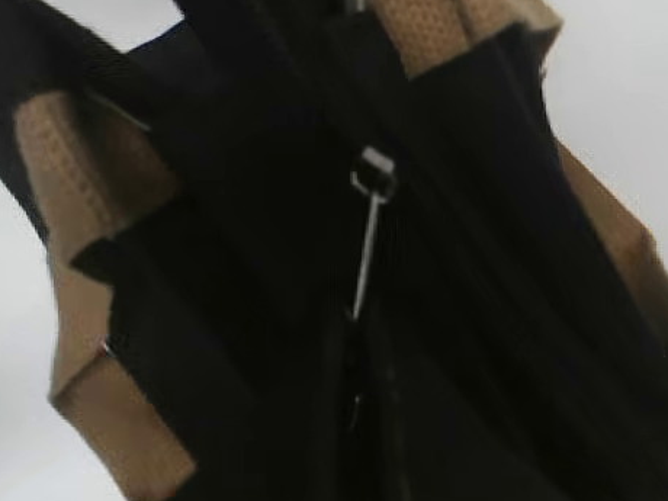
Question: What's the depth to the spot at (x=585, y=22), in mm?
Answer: Roughly 335 millimeters.

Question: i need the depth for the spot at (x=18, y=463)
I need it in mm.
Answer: I'd say 307 millimeters.

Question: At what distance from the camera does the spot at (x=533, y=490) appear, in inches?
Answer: Around 2.8 inches.

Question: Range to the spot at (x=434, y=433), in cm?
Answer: Looks like 8.1 centimeters.

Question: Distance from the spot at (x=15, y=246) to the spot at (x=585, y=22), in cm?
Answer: It's about 28.0 centimeters.

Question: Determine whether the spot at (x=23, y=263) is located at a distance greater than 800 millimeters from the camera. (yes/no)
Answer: No.

